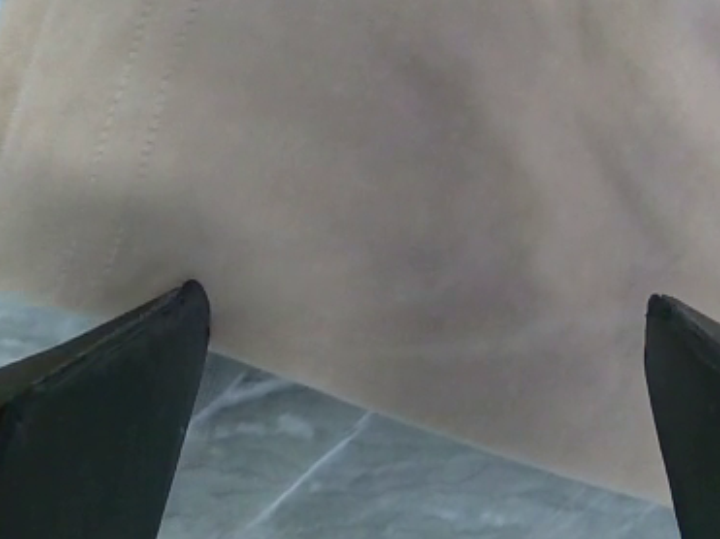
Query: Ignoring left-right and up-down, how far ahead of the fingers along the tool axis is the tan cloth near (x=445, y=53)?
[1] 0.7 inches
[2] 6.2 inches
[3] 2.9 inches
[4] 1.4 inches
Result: 4
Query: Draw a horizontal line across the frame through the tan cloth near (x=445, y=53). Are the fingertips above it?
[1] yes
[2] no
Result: 2
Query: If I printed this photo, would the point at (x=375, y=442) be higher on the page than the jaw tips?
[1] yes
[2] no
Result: 2
